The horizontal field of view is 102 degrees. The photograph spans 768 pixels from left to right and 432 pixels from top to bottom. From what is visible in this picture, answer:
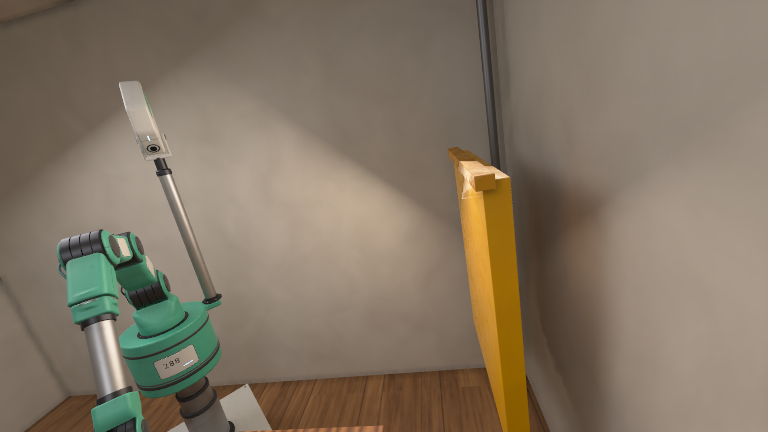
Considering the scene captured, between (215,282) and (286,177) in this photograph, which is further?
(215,282)

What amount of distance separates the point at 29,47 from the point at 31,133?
516 millimetres

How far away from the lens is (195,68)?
5.792 feet

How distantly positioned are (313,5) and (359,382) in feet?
7.690

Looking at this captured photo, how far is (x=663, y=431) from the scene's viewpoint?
70.0 centimetres

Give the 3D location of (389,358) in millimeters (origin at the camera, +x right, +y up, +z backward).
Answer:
(39, -1000, -2201)

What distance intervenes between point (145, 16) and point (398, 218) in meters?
1.785

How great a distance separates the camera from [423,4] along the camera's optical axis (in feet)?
5.100

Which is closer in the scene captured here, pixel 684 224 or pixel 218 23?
pixel 684 224

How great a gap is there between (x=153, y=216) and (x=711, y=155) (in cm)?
257.9

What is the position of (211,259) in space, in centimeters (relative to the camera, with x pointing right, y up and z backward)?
(-116.7, -29.4, -212.2)

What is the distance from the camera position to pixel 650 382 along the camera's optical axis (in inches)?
28.38

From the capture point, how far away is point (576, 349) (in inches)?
44.42

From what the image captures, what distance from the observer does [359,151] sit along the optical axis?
5.909 feet

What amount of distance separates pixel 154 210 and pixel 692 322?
8.394 ft

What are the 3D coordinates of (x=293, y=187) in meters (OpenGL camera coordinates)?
(-0.550, 0.173, -1.908)

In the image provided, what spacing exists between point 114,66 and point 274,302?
1.703m

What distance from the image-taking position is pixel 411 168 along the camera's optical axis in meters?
1.797

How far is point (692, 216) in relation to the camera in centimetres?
53.4

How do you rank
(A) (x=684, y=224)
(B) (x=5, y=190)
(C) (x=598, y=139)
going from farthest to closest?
(B) (x=5, y=190) > (C) (x=598, y=139) > (A) (x=684, y=224)

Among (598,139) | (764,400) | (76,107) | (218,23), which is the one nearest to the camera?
(764,400)

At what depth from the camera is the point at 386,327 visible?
2.128 meters

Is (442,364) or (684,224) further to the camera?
(442,364)
